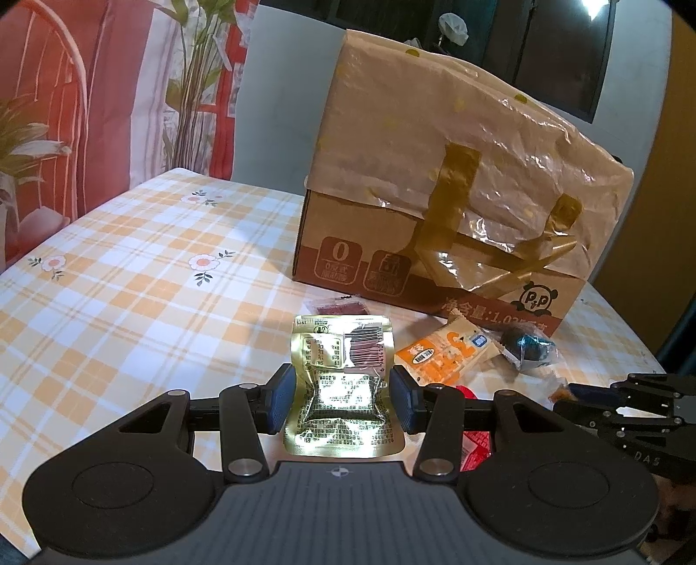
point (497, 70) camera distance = 126.3 cm
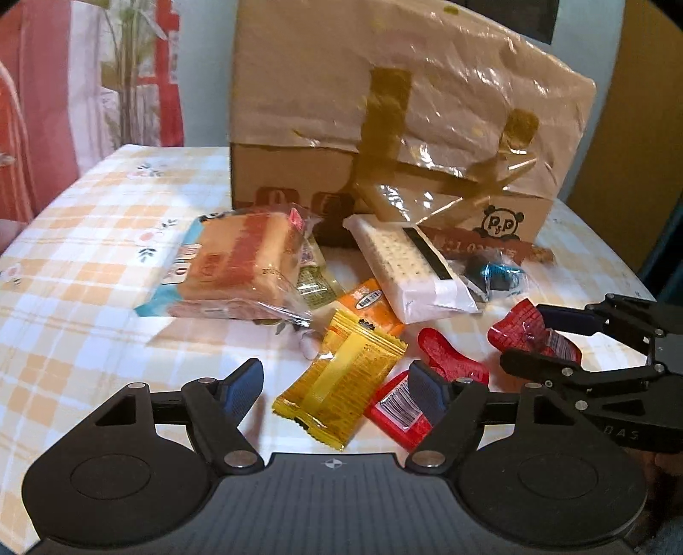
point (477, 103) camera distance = 18.7 cm
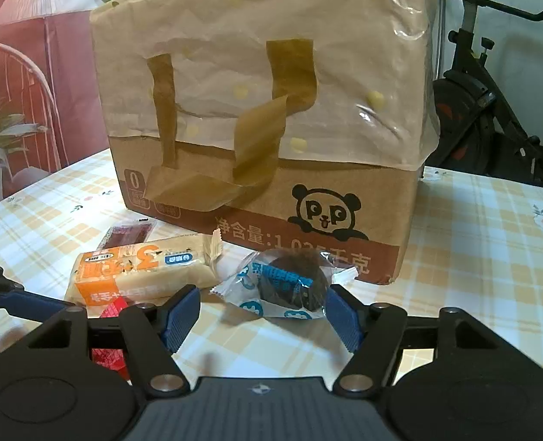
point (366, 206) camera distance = 18.7 cm
